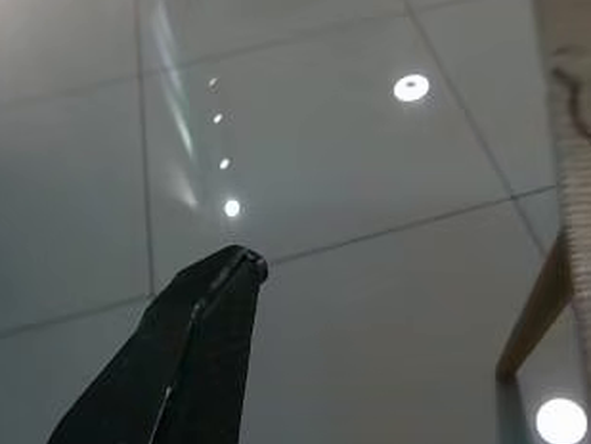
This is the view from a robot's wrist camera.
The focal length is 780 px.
Query: Now find how far pixel 502,360 is from pixel 192,345. Answer in cm. Write numbers in words.
Result: ninety-six centimetres
Query: Pixel 150,412 closer than 13 centimetres to the lens? (yes/no)
Result: yes
Query: What's the distance from my viewpoint to pixel 502,360, in cm? Write numbers in words.
Result: ninety-nine centimetres
Query: Pixel 163,318 is how far from the camera, in cm? Write numbers in words.
Result: nine centimetres
Query: Which has the larger depth value, pixel 570,232 or pixel 532,381?
Result: pixel 532,381
Query: camera to pixel 586,83 distance pls
Answer in cm. Write numbers in words.
Result: twenty-six centimetres
Query: Check whether the distance from the camera to pixel 192,345 is below 3.6 centimetres. (yes/no)
Result: no
